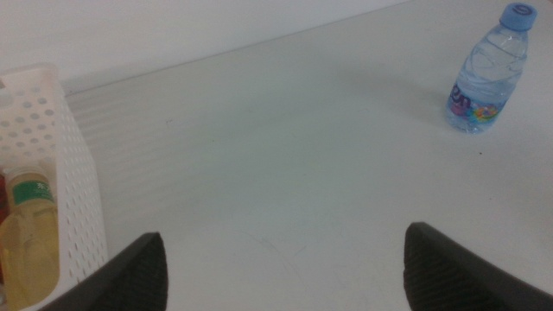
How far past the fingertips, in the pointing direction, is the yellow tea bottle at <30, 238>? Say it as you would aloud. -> Twenty-one centimetres.
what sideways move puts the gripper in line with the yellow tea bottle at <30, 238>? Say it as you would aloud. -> Twenty-three centimetres left.
